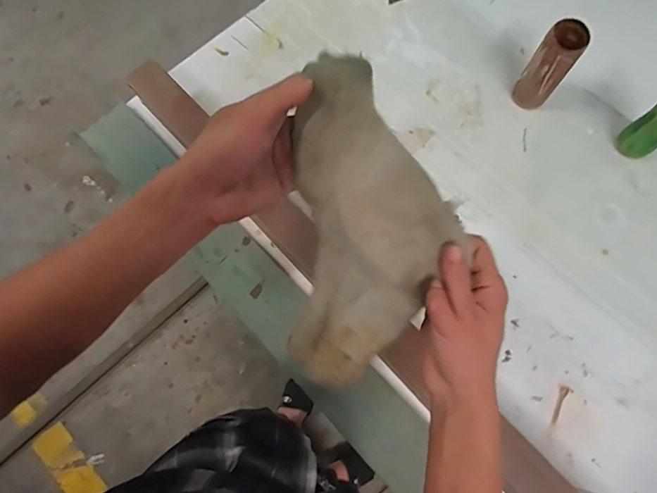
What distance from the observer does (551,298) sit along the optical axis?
709 mm

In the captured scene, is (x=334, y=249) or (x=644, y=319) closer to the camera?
(x=334, y=249)

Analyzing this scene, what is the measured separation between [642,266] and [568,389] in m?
0.24

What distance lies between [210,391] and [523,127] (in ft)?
3.89

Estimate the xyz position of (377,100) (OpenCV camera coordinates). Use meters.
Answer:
(0.090, -0.268, 0.798)

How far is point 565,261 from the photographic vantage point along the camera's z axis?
2.362ft

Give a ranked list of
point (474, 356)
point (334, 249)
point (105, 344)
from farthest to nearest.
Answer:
point (105, 344)
point (334, 249)
point (474, 356)

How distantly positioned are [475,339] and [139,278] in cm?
25.7

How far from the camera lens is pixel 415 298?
0.34 m

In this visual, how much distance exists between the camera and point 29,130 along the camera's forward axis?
163.0cm

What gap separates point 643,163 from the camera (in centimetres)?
76.9

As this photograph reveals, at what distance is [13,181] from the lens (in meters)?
1.59

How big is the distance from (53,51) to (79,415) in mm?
1405

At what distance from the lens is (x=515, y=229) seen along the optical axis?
73.5cm

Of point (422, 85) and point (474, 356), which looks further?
point (422, 85)

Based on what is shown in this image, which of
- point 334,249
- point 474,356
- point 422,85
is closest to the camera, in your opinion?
point 474,356

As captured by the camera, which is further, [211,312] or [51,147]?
[51,147]

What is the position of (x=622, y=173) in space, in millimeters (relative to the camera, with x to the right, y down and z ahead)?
(522, -130, 774)

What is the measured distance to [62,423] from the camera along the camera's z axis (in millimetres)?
1378

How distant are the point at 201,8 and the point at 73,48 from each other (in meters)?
0.55

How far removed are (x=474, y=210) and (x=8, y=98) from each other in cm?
184.9

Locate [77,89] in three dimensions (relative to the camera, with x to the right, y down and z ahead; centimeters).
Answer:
(-100.5, -63.1, 174.5)

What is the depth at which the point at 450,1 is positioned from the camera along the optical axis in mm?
869
